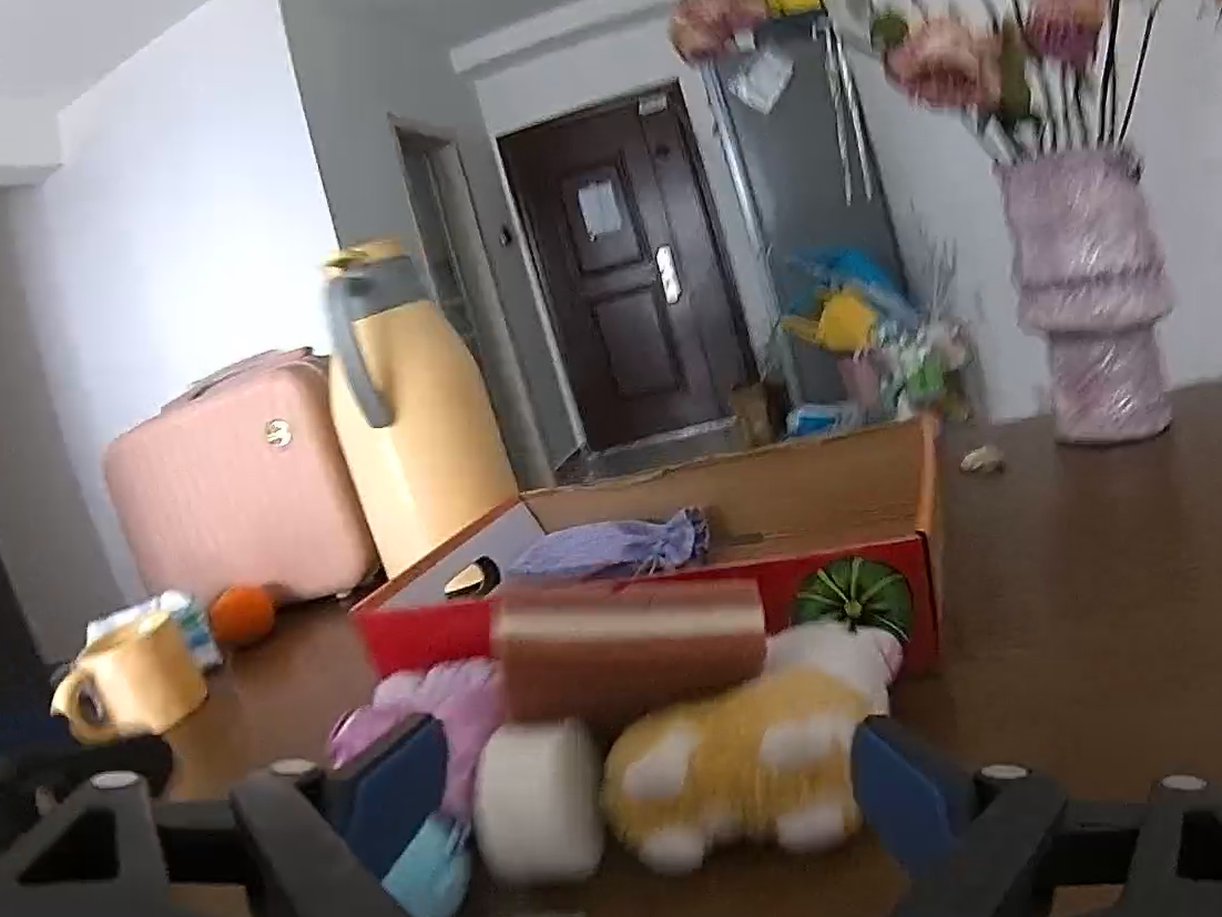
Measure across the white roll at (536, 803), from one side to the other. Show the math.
Actual span ≈ 4.7 cm
Edges: (475, 807), (598, 800)
Apparent span = √((598 − 475)² + (807 − 800)²) = 123 px
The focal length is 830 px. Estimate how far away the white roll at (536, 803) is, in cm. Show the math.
Depth = focal length × actual span ÷ apparent span = 830 × 4.7 ÷ 123 = 31.7 cm
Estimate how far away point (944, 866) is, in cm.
7.8
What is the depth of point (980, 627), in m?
0.398
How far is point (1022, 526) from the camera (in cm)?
50.3
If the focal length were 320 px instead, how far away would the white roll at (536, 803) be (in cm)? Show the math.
Depth = focal length × actual span ÷ apparent span = 320 × 4.7 ÷ 123 = 12.2 cm
